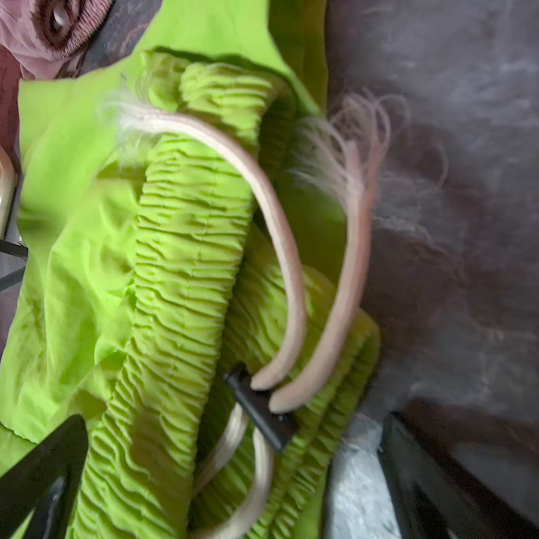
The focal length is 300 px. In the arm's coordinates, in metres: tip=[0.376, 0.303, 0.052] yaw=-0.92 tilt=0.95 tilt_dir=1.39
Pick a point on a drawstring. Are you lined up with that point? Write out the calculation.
Drawstring: pixel (286, 261)
Going straight down, the gripper lands at: (225, 434)
Offset right in the image ≈ 0.026 m
Offset up in the image ≈ 0.048 m
Image right, in the arm's axes = (cos(yaw), sin(yaw)) = (cos(-0.92), sin(-0.92)) = (0.606, -0.796)
Image up, in the arm's axes = (-sin(yaw), cos(yaw)) = (0.796, 0.606)
Move = offset right × image right + offset up × image up = 0.026 × (0.606, -0.796) + 0.048 × (0.796, 0.606) = (0.054, 0.008) m
New position = tip + move = (0.376, 0.303) + (0.054, 0.008) = (0.430, 0.311) m
Distance to move = √(0.054² + 0.008²) = 0.055 m
Lined up (within 0.02 m)? 0.055 ≥ 0.02, so no
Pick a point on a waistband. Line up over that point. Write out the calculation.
Waistband: pixel (191, 261)
Going straight down, the gripper lands at: (225, 434)
Offset right in the image ≈ -0.002 m
Offset up in the image ≈ 0.050 m
Image right, in the arm's axes = (cos(yaw), sin(yaw)) = (cos(-0.92), sin(-0.92)) = (0.606, -0.796)
Image up, in the arm's axes = (-sin(yaw), cos(yaw)) = (0.796, 0.606)
Move = offset right × image right + offset up × image up = -0.002 × (0.606, -0.796) + 0.050 × (0.796, 0.606) = (0.039, 0.032) m
New position = tip + move = (0.376, 0.303) + (0.039, 0.032) = (0.415, 0.335) m
Distance to move = √(0.039² + 0.032²) = 0.050 m
Lined up to begin with (within 0.02 m)? 0.050 ≥ 0.02, so no
